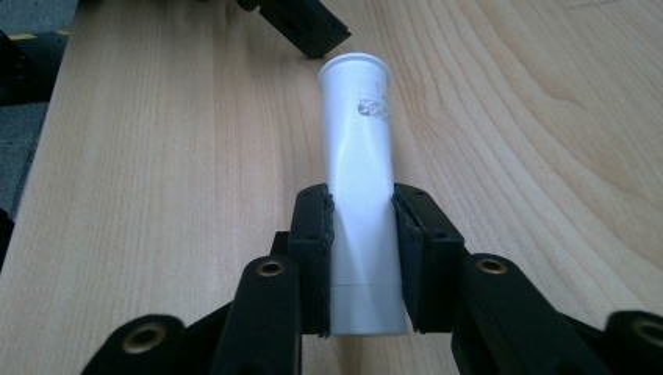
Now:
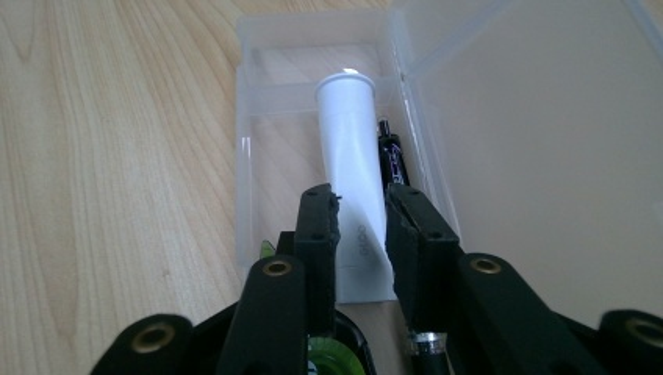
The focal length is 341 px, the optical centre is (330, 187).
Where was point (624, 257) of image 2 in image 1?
out of view
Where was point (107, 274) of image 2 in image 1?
out of view
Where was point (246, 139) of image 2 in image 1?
out of view
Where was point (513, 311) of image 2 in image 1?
on the gripper
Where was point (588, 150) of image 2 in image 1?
out of view
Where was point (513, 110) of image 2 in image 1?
out of view
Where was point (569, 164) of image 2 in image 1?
out of view
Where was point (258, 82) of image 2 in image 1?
out of view
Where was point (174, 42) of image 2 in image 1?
out of view
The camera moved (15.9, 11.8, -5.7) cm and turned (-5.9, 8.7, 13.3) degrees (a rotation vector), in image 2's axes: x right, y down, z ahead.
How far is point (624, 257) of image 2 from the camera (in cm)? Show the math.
In image 1: out of view, so can't triangulate
Estimated depth ~ 13.9 cm
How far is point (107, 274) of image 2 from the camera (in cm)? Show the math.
In image 1: out of view, so can't triangulate
Estimated depth ~ 13.2 cm
